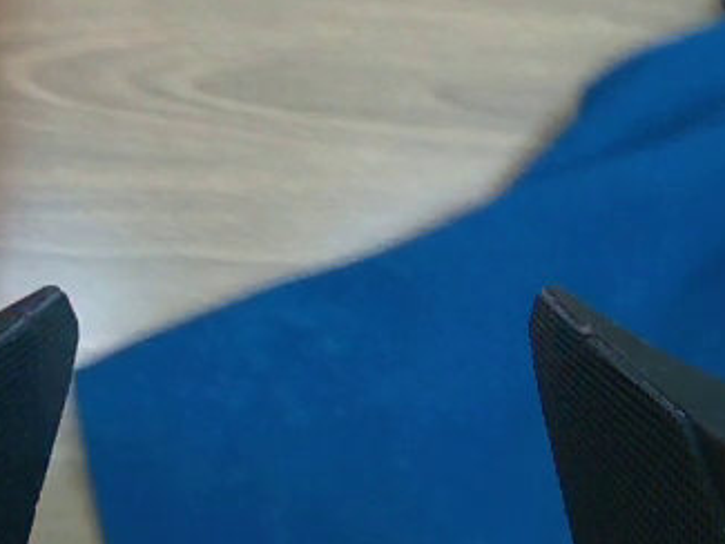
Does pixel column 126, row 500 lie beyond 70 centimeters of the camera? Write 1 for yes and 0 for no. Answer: 0
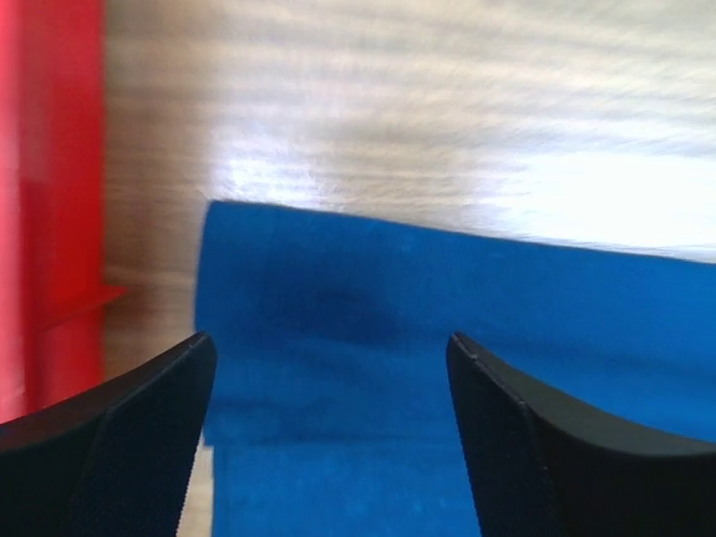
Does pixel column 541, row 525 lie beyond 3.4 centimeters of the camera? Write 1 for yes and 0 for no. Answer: 1
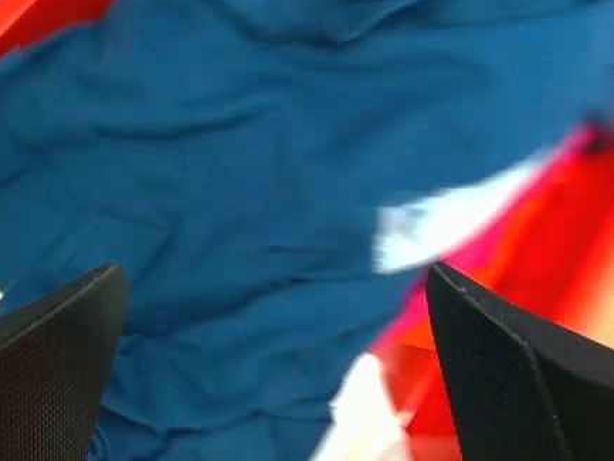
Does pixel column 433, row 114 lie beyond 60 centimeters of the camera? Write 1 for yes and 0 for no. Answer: 0
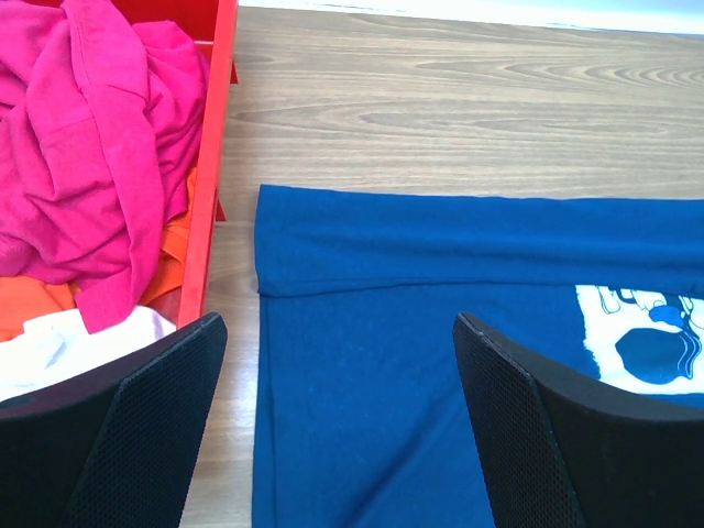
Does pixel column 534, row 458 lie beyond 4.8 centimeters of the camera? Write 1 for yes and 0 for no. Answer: 1
